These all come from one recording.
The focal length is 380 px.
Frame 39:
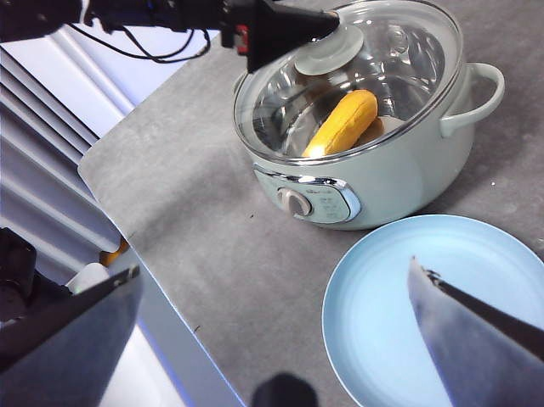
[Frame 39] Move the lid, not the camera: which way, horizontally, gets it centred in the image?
left
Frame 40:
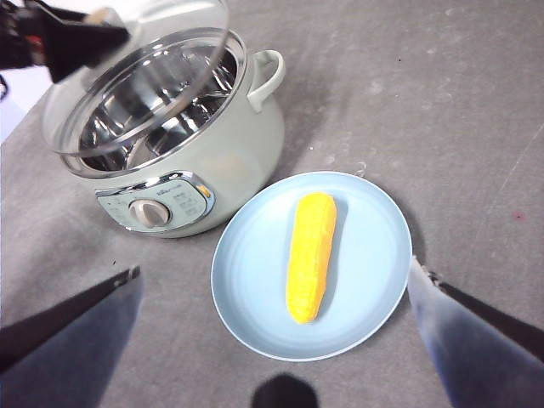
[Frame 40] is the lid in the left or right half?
left
